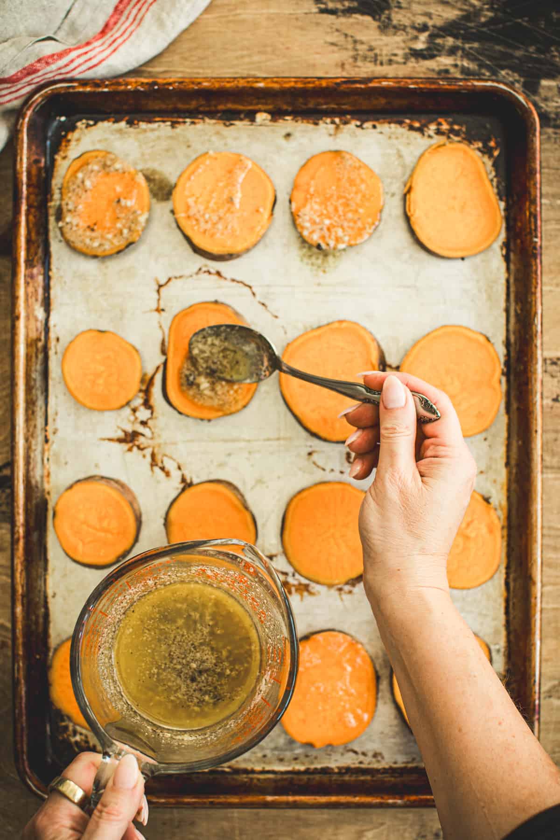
the silver spoon seen at <264, 359> distance to camera (inches) = 16.0
estimated depth of the glass measuring cup seen at <106, 683> (inches) = 13.7
the buttered sweet potato slice seen at <332, 364>–the glass measuring cup seen at <106, 683> distance (inches) = 8.8
the point at <43, 382> depth (inches) = 16.7
camera depth of the buttered sweet potato slice seen at <332, 364> (inches) = 16.4
